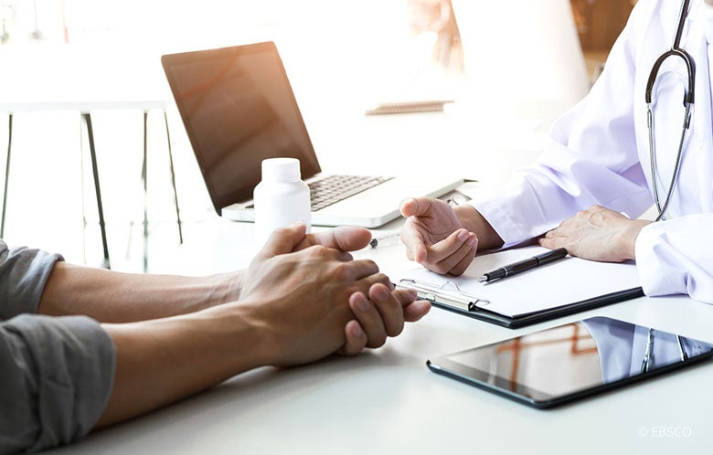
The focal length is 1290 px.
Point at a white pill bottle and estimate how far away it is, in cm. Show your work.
Pixel: (280, 198)
Edges: (261, 247), (290, 158)
Size in pixels = sqrt((290 - 261)**2 + (247 - 158)**2) = 94 px
True size ~ 11.6 cm
Depth = focal length * true size / size in pixels = 1290 * 11.6 / 94 = 159.2 cm
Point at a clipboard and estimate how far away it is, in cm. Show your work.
Pixel: (525, 289)
Edges: (395, 285), (638, 285)
Size in pixels = 638 - 395 = 243 px
True size ~ 27.1 cm
Depth = focal length * true size / size in pixels = 1290 * 27.1 / 243 = 143.9 cm
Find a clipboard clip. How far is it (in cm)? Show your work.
Pixel: (443, 287)
Edges: (399, 280), (488, 303)
Size in pixels = sqrt((488 - 399)**2 + (303 - 280)**2) = 92 px
True size ~ 10.3 cm
Depth = focal length * true size / size in pixels = 1290 * 10.3 / 92 = 144.4 cm
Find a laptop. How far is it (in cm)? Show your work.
Pixel: (271, 127)
Edges: (161, 61), (394, 217)
Size in pixels = sqrt((394 - 161)**2 + (217 - 61)**2) = 280 px
True size ~ 42.1 cm
Depth = focal length * true size / size in pixels = 1290 * 42.1 / 280 = 194.0 cm
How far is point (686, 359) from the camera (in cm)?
124.1
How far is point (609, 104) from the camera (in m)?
1.81
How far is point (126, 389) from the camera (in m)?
1.14
